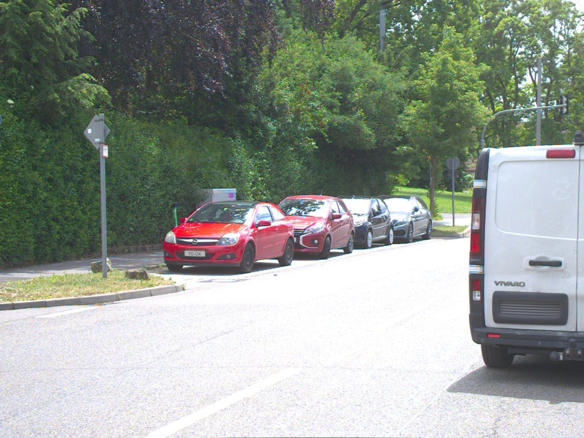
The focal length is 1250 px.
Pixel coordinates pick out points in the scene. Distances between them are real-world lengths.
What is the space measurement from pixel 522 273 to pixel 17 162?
52.4 feet

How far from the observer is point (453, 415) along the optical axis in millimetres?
8752

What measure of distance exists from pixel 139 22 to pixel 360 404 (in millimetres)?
20081

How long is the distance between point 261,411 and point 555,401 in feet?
7.53

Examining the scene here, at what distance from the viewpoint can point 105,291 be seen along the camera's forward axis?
18873 millimetres

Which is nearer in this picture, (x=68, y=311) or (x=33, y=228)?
(x=68, y=311)

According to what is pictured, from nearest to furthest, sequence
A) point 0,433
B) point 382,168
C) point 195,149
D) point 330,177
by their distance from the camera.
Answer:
1. point 0,433
2. point 195,149
3. point 330,177
4. point 382,168

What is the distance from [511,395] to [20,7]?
690 inches

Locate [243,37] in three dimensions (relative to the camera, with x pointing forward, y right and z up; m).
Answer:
(32.64, -1.27, 4.71)

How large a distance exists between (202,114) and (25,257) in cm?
1414

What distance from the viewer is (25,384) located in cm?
1013

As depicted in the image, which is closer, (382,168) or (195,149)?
(195,149)

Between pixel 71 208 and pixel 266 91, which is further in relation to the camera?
pixel 266 91

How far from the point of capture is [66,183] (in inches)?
1018

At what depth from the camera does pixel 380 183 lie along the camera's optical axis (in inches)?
1927

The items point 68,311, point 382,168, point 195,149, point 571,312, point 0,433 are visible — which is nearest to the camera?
point 0,433

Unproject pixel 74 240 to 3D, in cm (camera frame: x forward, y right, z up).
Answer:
(2616, -453, -45)

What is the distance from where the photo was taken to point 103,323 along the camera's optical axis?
15387 mm

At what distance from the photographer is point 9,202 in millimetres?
23754

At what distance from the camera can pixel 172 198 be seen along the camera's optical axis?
31226 mm

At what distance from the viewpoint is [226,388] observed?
31.9 feet

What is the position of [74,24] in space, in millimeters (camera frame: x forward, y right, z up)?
(25318, -4395, 3906)

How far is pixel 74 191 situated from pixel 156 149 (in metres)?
4.55
